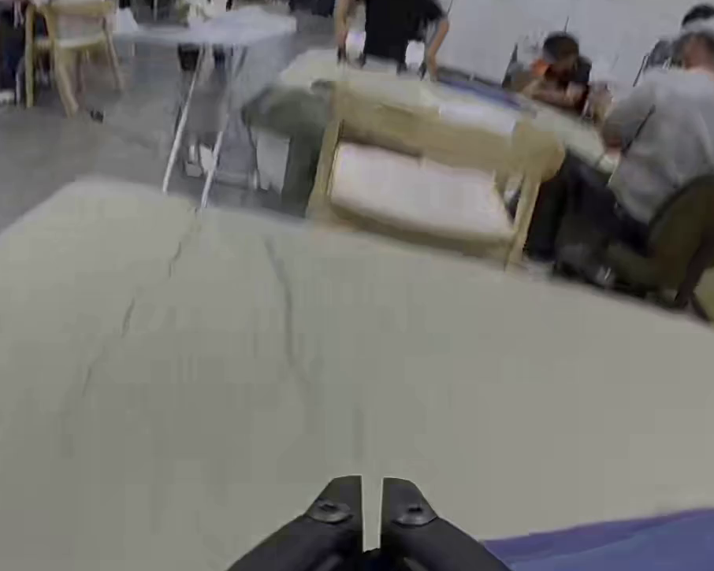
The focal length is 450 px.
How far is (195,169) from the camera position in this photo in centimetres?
175.7

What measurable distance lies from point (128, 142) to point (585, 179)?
2.10 metres

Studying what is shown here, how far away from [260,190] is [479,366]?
1.46 m

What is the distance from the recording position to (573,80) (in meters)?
2.52

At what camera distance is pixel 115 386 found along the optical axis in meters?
0.43

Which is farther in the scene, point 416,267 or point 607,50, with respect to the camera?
point 607,50

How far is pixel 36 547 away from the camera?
0.917ft

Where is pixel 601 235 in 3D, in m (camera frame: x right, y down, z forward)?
(0.772, -0.158, 1.275)

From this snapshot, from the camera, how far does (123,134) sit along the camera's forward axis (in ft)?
6.96

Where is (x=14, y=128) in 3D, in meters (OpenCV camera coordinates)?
(-1.975, -0.892, 1.993)

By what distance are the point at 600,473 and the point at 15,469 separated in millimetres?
640

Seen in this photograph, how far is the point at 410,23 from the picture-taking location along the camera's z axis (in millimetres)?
2274

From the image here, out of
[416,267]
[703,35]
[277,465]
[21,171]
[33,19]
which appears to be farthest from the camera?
[33,19]

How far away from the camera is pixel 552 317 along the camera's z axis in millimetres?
701

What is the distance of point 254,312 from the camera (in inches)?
22.61

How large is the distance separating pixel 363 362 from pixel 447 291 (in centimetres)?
22.4

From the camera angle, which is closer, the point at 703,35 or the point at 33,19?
the point at 703,35

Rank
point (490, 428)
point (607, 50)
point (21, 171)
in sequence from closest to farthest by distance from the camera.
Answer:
point (490, 428) → point (21, 171) → point (607, 50)

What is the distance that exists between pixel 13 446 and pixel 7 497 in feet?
0.19

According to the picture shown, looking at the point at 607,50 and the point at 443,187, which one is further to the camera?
the point at 607,50

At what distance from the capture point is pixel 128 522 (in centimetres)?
32.7

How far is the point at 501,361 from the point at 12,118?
9.754ft

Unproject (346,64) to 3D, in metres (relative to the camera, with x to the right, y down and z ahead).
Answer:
(-0.062, -1.121, 2.094)
